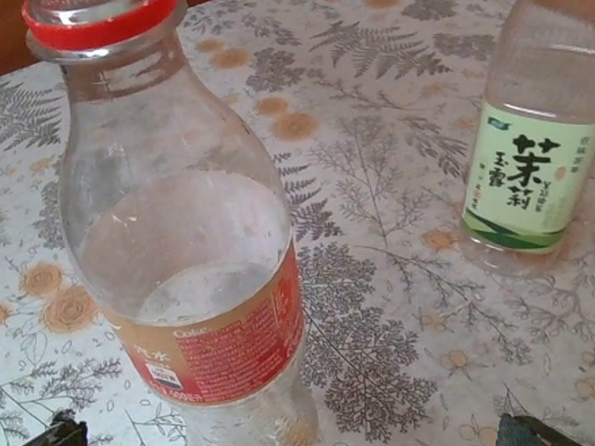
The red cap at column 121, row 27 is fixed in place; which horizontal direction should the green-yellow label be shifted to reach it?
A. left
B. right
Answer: A. left
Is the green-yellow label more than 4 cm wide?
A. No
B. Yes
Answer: B. Yes
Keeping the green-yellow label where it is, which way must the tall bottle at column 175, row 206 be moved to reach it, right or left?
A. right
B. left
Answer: A. right
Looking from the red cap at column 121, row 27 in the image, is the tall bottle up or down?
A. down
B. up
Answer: A. down
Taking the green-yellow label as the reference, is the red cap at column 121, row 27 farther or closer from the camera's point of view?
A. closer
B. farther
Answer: A. closer
